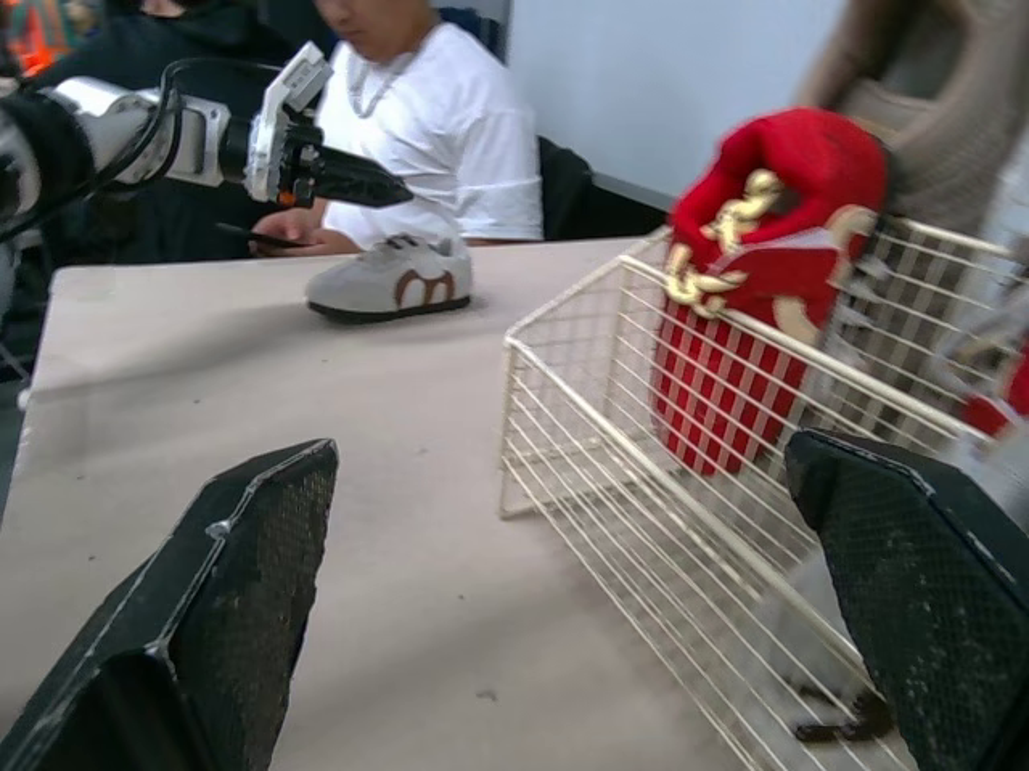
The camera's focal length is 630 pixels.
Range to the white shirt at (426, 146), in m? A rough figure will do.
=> 0.99 meters
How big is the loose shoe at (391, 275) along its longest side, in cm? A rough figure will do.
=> 15 centimeters
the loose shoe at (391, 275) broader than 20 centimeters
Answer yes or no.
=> no
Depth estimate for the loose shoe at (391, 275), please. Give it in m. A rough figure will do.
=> 0.55 meters
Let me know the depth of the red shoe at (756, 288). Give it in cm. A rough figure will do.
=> 24 centimeters
